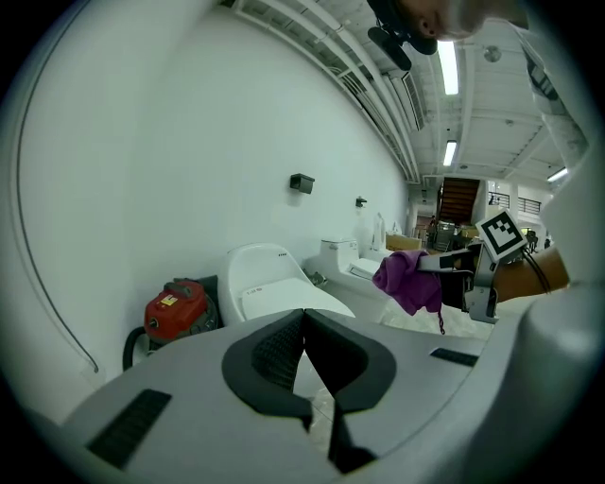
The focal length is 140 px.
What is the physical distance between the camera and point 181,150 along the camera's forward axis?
57.3 centimetres

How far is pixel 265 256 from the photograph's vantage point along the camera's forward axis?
0.71 m

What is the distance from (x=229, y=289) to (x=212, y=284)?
31.0 cm

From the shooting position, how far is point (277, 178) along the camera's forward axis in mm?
1024

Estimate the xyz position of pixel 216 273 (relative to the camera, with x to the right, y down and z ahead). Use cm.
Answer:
(-56.0, 22.0, 83.4)

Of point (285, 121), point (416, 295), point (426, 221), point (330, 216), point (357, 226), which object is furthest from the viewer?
point (426, 221)

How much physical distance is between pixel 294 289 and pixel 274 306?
150 mm

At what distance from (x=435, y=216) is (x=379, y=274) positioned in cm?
686.5

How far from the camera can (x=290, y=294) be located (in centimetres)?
58.5

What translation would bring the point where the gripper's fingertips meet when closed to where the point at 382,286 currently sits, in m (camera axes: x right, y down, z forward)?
(0.157, 0.044, 0.154)

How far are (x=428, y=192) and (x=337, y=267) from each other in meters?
6.55

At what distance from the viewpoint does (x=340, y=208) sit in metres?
1.65

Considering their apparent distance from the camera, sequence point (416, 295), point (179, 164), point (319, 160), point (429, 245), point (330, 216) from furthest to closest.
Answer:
point (429, 245)
point (330, 216)
point (319, 160)
point (179, 164)
point (416, 295)

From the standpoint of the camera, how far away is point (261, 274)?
67.3 cm

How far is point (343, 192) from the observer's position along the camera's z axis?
1642 millimetres

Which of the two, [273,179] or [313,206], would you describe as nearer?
[273,179]

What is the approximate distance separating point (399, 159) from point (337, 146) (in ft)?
9.17

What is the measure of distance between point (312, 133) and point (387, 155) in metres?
2.46

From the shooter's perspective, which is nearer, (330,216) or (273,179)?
(273,179)

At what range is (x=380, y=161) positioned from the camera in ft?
7.79

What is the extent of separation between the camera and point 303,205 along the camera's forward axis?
125.0 centimetres

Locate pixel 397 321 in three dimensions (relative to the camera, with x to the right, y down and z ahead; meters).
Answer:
(0.830, 0.717, 1.012)

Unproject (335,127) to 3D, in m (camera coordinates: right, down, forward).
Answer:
(0.373, -1.287, 1.359)

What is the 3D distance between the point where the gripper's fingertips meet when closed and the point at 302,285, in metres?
0.59

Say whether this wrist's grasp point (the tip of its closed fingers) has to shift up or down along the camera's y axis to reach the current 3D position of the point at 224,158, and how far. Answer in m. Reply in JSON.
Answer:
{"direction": "up", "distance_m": 0.557}

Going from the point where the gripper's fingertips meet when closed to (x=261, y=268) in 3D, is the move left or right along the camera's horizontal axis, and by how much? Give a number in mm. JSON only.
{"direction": "left", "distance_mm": 209}

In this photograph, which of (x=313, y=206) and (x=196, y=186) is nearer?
(x=196, y=186)
